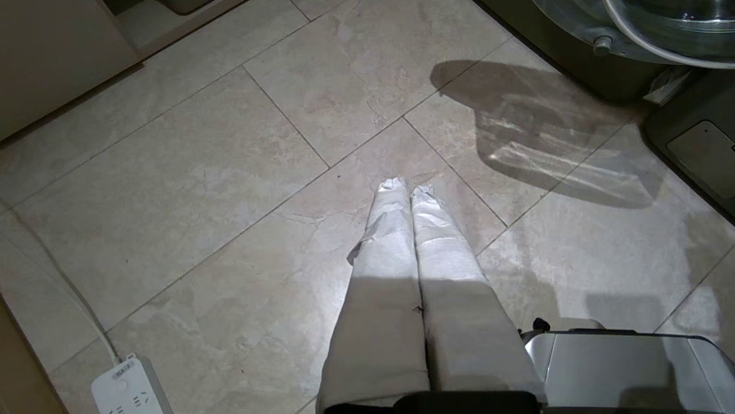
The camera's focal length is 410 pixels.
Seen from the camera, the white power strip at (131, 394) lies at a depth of 0.70 m.
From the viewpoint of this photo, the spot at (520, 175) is 0.88 m away.
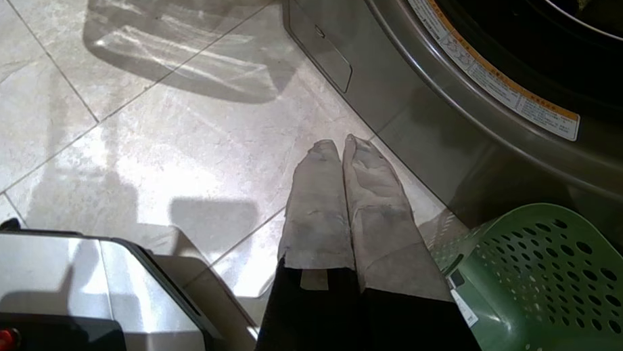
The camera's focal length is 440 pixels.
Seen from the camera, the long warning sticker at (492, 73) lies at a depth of 0.47 m.
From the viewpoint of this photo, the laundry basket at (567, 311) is 0.62 m away.
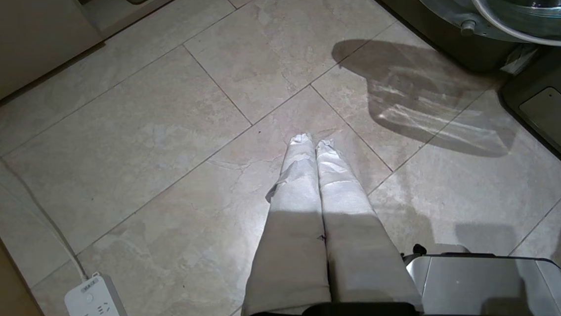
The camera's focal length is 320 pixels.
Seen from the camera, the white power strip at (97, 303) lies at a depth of 0.71 m.
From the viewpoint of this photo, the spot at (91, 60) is 0.91 m away.
